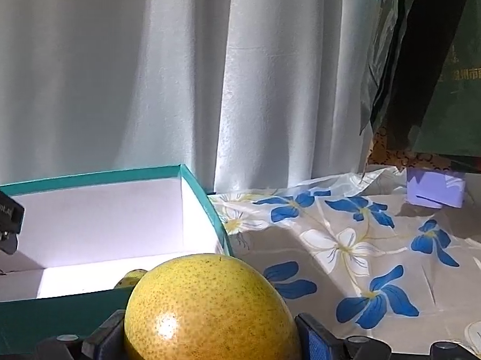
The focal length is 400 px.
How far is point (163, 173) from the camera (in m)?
0.414
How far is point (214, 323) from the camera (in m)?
0.106
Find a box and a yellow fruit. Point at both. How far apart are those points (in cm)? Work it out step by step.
Box: at (91, 228), depth ≈ 42.6 cm
Yellow fruit: at (213, 346), depth ≈ 10.3 cm
Offset in the image plane ≈ 13.4 cm
Depth offset = 42.6 - 10.3 = 32.3 cm
Distance = √(offset in the image plane² + depth offset²) = √(13.4² + 32.3²) = 35.0 cm
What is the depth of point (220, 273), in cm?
11.6
